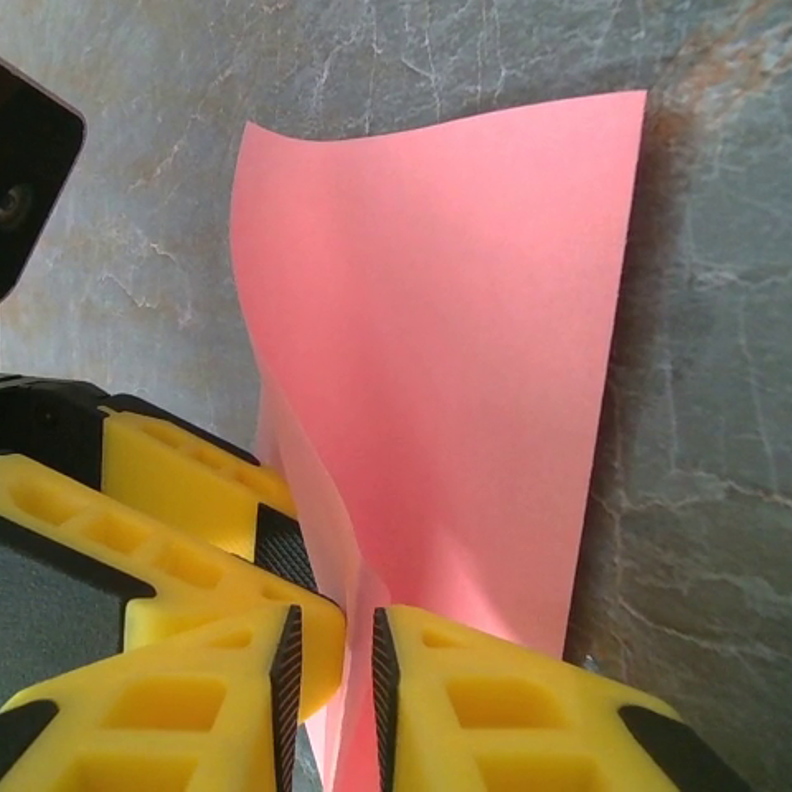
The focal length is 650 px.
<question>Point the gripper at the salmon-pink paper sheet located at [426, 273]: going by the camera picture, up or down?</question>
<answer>up</answer>
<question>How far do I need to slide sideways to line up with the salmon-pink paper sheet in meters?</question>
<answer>0.015 m right</answer>
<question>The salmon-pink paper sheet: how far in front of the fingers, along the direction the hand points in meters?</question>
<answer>about 0.039 m</answer>
